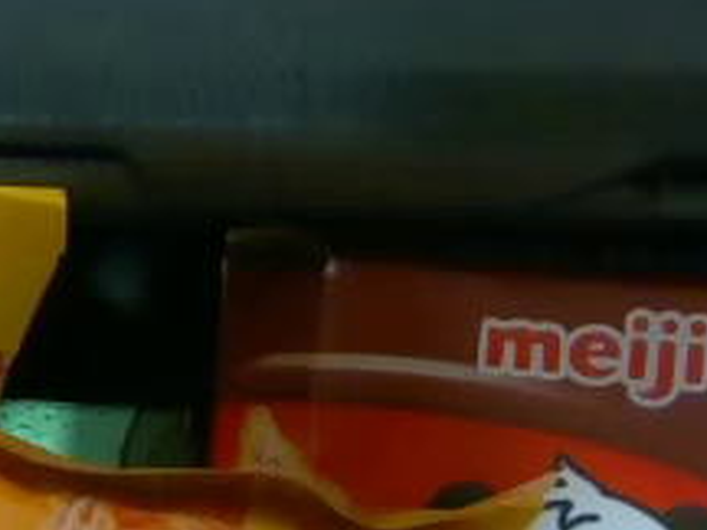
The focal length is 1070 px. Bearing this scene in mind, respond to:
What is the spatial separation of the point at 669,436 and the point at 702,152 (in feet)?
0.143

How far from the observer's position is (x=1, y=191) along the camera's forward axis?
10.2 cm

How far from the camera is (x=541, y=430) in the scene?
119mm

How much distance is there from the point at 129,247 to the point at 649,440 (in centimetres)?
6.4

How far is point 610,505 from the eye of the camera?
0.119m

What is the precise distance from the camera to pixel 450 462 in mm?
119

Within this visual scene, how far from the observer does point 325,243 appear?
4.81 inches

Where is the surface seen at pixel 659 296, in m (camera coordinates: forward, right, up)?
(0.121, 0.031, -0.004)

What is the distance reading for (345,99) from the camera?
0.083 m

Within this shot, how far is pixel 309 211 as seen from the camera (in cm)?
11.5

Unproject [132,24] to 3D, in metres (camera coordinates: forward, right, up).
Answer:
(0.083, -0.017, 0.019)

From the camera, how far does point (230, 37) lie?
0.084 meters

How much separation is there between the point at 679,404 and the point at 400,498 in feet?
0.098

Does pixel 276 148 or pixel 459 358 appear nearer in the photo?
pixel 276 148

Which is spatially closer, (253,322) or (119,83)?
(119,83)

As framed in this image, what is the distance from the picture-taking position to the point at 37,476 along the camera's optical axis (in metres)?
0.079

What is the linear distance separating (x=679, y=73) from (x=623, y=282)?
0.039 m

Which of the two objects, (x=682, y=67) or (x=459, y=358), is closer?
(x=682, y=67)

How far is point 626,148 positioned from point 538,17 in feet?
0.038

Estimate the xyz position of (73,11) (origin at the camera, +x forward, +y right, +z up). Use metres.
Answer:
(0.083, -0.022, 0.020)

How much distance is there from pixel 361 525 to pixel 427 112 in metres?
0.032
